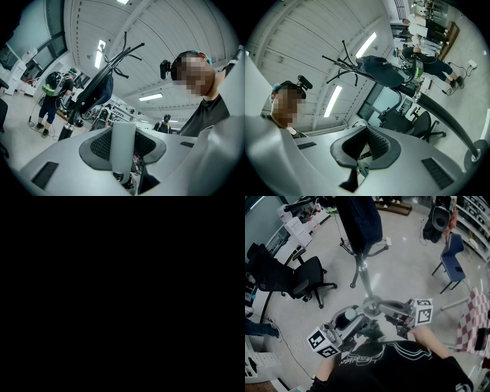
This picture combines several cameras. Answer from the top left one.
Can you estimate how far the umbrella at x=103, y=92 is from the surface at x=138, y=53?
A: 11.7 ft B: 5.7 ft
B
In the actual world, the surface at x=86, y=72 is how far from the surface at x=158, y=95?
A: 7.1 ft B: 13.5 ft
B
Measure the straight-line distance from the surface at x=148, y=62 to the surface at x=162, y=129.
A: 24.4 ft B: 6.3 ft C: 12.4 ft
B
Determine the distance from the surface at x=87, y=61 to the surface at x=158, y=85.
A: 20.9 ft B: 6.3 ft C: 11.5 ft D: 3.5 ft
C
How far is the umbrella at x=103, y=92 from where the picture was taken?
A: 0.3 ft B: 0.9 ft C: 0.5 ft
B
Okay, the surface at x=158, y=95 versus the surface at x=138, y=53: which one's closer to the camera?
A: the surface at x=138, y=53 B: the surface at x=158, y=95
A
What's the z-distance of the surface at x=158, y=85 from the camera?
A: 6.1 ft B: 3.9 ft
A
